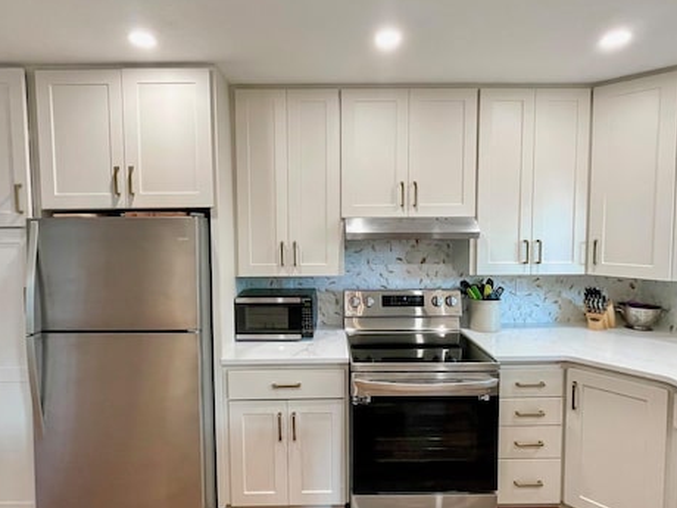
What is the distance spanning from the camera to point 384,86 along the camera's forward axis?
2.78 m

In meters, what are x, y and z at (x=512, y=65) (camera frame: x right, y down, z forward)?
(0.88, -0.95, 2.51)

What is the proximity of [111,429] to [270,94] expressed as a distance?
1935 mm

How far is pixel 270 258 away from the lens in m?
2.80

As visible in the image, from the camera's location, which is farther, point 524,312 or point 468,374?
point 524,312

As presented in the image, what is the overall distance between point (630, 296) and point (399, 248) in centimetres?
153

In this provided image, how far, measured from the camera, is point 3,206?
2312 mm

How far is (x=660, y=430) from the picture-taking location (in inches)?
86.2

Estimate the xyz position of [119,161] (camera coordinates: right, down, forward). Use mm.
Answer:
(-1065, -449, 2331)

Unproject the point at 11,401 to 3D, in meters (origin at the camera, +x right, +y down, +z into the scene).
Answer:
(-1.64, 0.74, 2.34)

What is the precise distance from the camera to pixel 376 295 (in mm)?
3006

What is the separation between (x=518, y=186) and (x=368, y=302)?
44.1 inches

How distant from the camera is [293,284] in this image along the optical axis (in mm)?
3171

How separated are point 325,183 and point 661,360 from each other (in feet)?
6.33

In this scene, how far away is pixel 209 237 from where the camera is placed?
2384mm

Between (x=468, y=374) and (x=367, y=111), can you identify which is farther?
(x=367, y=111)

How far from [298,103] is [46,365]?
1868mm

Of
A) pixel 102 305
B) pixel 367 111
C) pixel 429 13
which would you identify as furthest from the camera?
pixel 367 111

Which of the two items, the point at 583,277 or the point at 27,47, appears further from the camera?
the point at 583,277

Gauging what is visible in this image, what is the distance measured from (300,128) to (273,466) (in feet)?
6.07

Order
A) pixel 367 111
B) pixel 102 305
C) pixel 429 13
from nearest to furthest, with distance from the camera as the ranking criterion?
1. pixel 429 13
2. pixel 102 305
3. pixel 367 111

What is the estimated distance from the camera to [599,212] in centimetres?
282

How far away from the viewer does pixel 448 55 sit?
2.34 m
